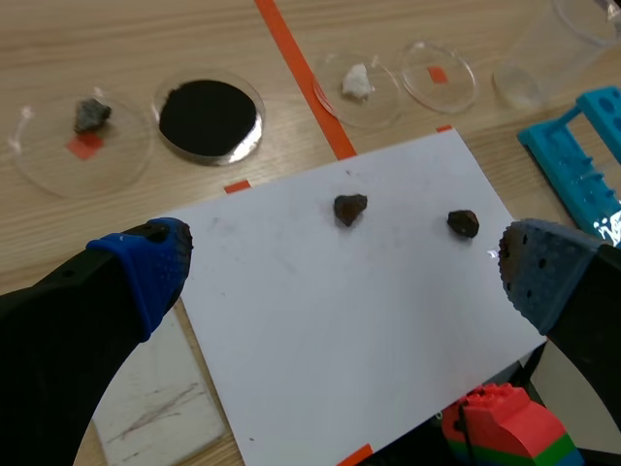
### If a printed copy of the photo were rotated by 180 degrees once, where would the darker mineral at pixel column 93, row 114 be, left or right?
right

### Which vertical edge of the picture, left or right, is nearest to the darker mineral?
left

